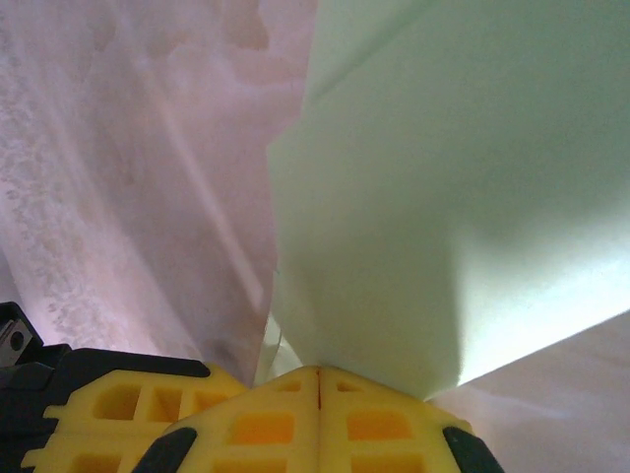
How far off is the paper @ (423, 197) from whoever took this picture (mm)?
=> 60 millimetres
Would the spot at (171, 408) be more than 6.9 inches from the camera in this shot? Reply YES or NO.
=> NO
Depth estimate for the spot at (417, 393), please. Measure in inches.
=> 2.9 inches
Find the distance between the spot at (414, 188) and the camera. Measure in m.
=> 0.061 metres
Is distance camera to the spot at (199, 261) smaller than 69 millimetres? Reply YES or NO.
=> NO
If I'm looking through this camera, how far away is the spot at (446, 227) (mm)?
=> 59 millimetres
